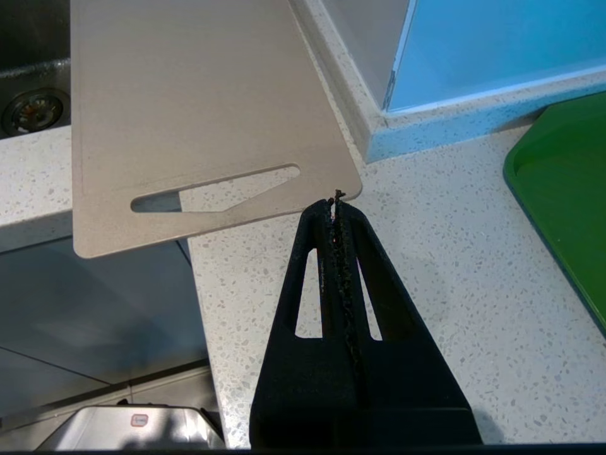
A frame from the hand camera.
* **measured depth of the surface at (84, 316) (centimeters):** 56.4
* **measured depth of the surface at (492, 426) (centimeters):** 27.9
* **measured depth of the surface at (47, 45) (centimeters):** 69.1
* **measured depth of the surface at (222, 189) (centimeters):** 36.1
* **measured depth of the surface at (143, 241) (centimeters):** 33.2
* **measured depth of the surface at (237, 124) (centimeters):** 39.0
